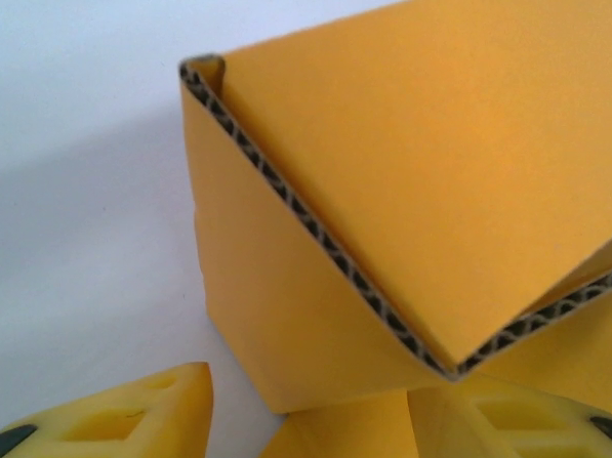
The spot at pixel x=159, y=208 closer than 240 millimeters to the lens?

Yes

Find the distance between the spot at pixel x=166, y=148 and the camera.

I'd estimate 16.0 centimeters.

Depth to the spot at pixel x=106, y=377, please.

The spot at pixel x=106, y=377 sits about 12.1 centimeters away.

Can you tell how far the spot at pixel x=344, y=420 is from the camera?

12.9 centimeters or so.

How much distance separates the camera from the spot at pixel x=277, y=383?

The camera is 10.8 centimeters from the spot at pixel x=277, y=383.

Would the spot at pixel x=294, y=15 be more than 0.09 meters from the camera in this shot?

Yes

